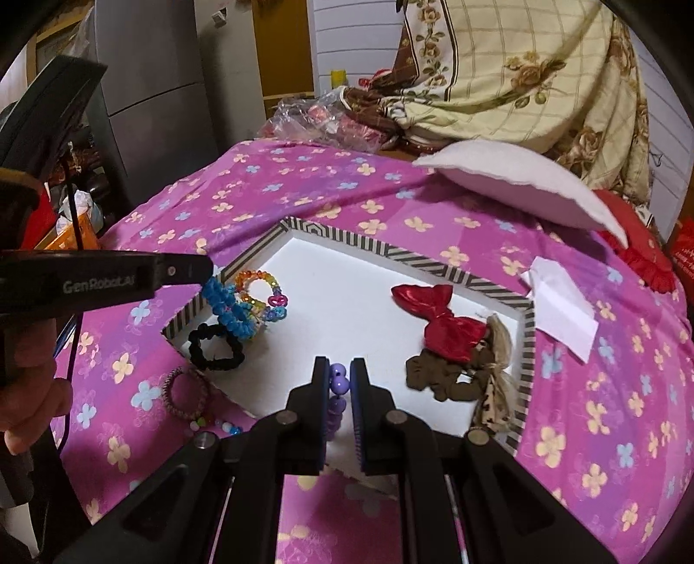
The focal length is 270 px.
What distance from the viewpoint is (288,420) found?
7.6 centimetres

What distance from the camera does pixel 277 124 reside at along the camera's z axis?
71.6cm

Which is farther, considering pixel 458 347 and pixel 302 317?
pixel 302 317

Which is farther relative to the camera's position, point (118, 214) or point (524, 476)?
point (118, 214)

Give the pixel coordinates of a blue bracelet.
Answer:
(228, 310)

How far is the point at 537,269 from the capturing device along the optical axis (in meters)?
0.296

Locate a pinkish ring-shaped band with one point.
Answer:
(184, 393)

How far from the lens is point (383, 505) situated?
155 millimetres

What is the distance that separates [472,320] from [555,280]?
6.96 inches

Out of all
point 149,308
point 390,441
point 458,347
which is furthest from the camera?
point 149,308

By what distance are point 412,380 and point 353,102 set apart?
885 mm

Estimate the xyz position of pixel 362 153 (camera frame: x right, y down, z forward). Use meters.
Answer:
(0.074, -0.381, 0.635)

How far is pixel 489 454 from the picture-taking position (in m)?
0.057

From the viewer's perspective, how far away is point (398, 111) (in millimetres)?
662

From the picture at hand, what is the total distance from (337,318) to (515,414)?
19.9cm

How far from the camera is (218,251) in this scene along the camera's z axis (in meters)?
0.371

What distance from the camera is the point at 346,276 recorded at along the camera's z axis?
31.7cm

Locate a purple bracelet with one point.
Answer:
(338, 386)

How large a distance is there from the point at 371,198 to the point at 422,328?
28.0 cm

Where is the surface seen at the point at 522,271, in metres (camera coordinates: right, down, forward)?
(0.271, -0.036, 0.314)
